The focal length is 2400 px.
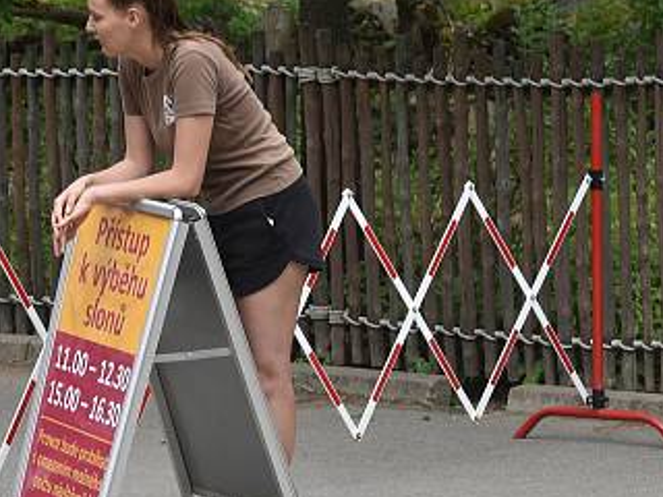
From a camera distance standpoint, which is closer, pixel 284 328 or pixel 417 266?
pixel 284 328

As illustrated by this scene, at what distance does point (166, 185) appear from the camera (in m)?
7.39

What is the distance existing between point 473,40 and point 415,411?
5.45 metres

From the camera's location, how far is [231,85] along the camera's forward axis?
754 cm

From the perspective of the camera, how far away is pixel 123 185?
746 centimetres

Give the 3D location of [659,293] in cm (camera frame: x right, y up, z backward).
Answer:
(155, -21, -1141)

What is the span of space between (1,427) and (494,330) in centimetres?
235

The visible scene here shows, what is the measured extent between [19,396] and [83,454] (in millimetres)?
4267

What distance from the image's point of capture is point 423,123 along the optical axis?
1155 centimetres

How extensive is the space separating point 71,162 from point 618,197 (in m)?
3.24

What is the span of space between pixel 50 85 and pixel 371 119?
2.02 meters

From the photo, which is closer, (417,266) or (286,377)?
(286,377)

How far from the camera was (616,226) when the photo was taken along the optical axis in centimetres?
1110

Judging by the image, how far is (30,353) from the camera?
12.6 m

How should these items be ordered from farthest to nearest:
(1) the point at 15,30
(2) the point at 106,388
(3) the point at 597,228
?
(1) the point at 15,30 > (3) the point at 597,228 > (2) the point at 106,388

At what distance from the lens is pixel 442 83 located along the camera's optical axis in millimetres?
11507

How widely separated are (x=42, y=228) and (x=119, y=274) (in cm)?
542

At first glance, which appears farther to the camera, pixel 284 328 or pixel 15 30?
pixel 15 30

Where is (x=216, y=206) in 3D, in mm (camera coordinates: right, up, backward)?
(-369, 136, -7695)

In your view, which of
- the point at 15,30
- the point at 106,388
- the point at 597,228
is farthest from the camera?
the point at 15,30

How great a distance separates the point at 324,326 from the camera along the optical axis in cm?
1194

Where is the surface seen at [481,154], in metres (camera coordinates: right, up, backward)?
(0.71, 0.45, -11.44)

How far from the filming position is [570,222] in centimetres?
1075
